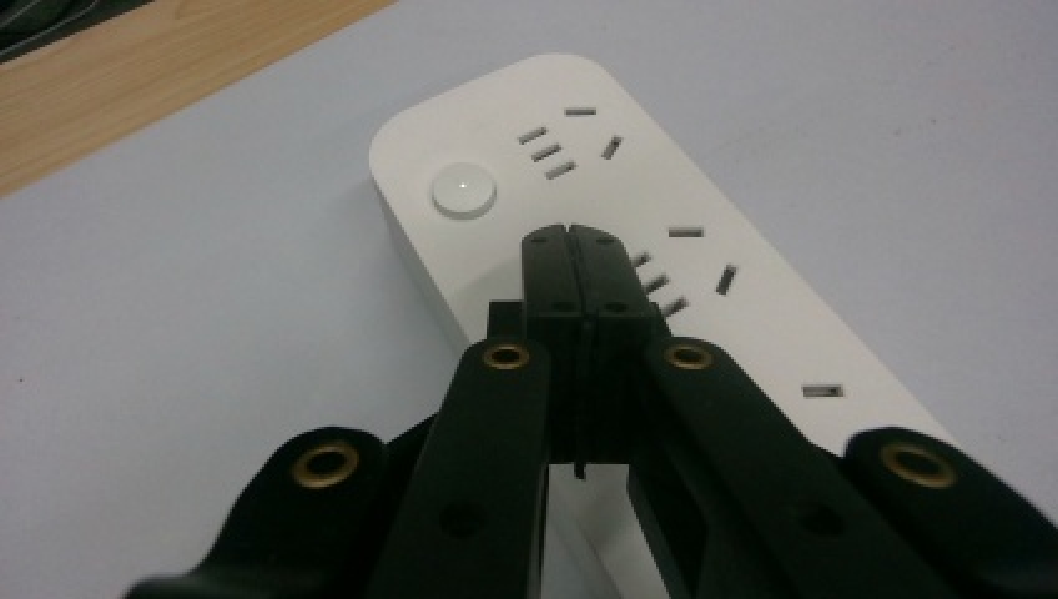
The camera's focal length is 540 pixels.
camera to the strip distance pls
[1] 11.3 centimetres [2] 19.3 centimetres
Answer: 1
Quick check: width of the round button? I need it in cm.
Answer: 1.5 centimetres
